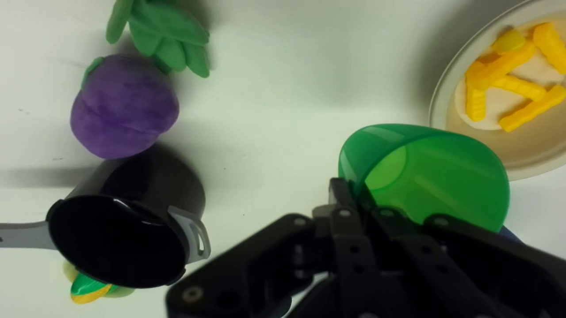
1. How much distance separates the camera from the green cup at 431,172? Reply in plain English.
The camera is 0.200 metres from the green cup at 431,172.
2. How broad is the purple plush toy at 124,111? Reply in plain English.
Maybe 0.079 metres.
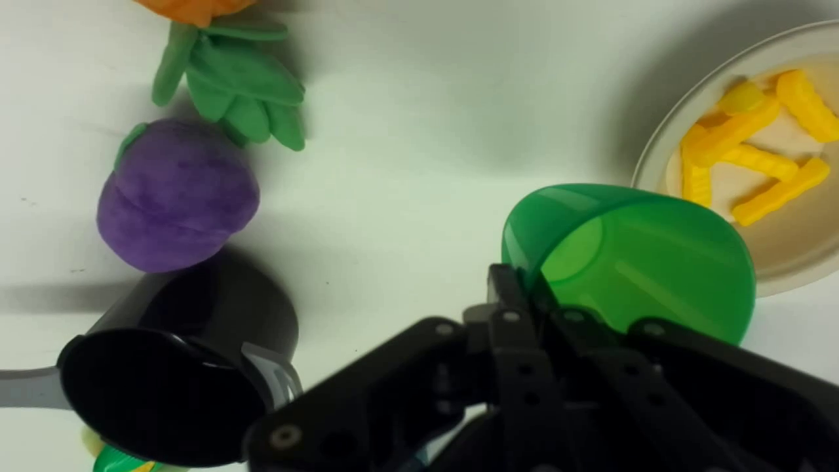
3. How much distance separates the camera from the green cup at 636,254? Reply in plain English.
The camera is 0.200 metres from the green cup at 636,254.
